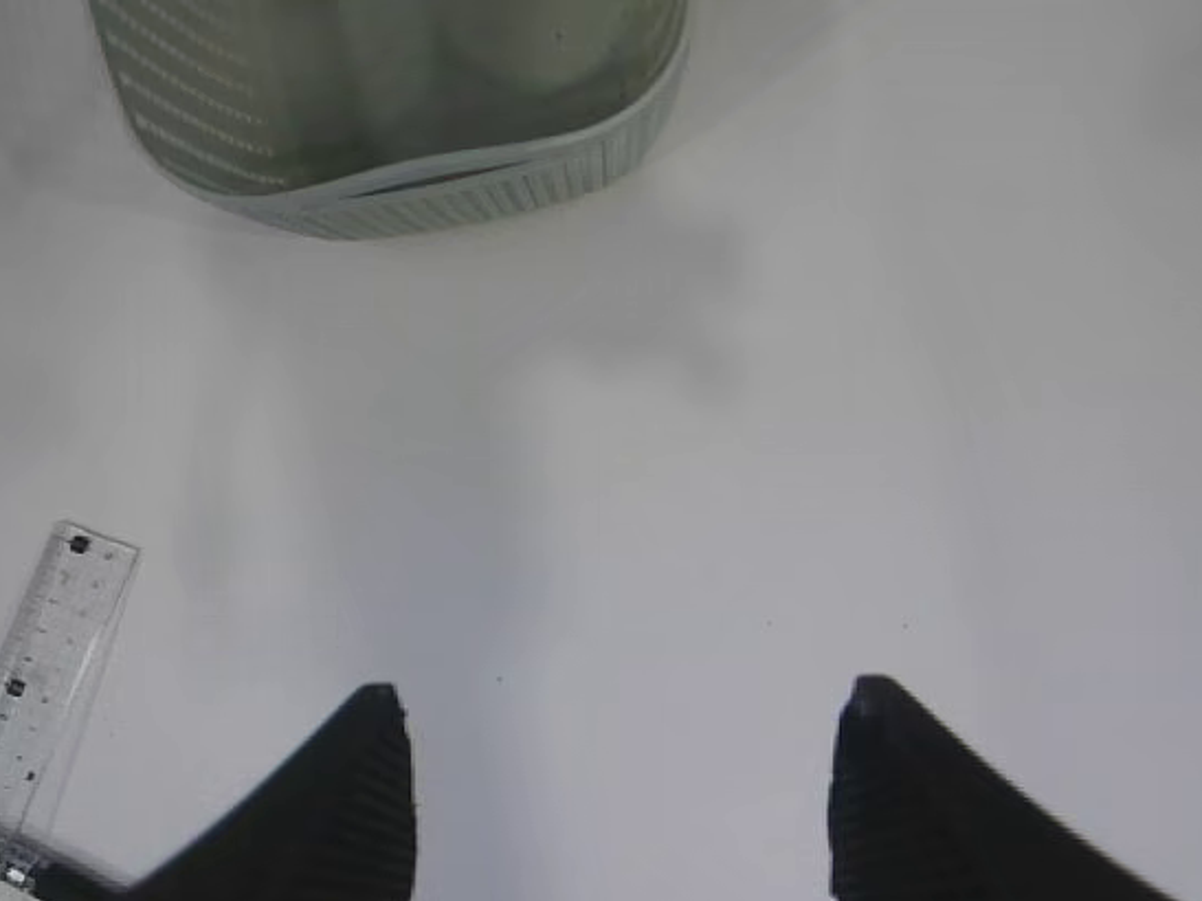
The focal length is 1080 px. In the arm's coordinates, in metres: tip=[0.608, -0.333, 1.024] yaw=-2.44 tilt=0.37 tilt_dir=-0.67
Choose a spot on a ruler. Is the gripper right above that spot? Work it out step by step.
Ruler: pixel (31, 713)
Where the gripper would land: (655, 515)
Offset right in the image ~ -0.208 m
Offset up in the image ~ -0.065 m
Image right, in the arm's axes = (cos(yaw), sin(yaw)) = (cos(-2.44), sin(-2.44)) = (-0.764, -0.645)
Image up, in the arm's axes = (-sin(yaw), cos(yaw)) = (0.645, -0.764)
Move = offset right * image right + offset up * image up = -0.208 * (-0.764, -0.645) + (-0.065) * (0.645, -0.764) = (0.117, 0.184) m
New position = tip + move = (0.608, -0.333) + (0.117, 0.184) = (0.725, -0.149) m
Length of the move = sqrt(0.117**2 + 0.184**2) = 0.218 m
Lined up (within 0.02 m)? 0.218 >= 0.02, so no
